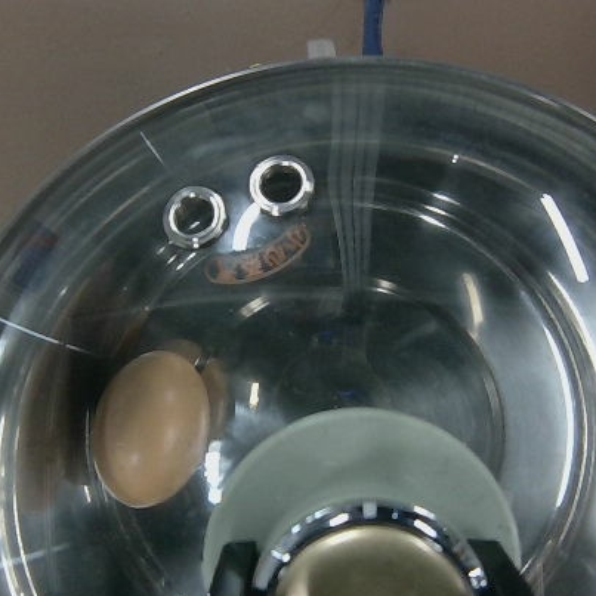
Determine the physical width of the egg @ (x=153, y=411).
Approx. 40 millimetres.

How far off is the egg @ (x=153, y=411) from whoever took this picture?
Approx. 250 millimetres.

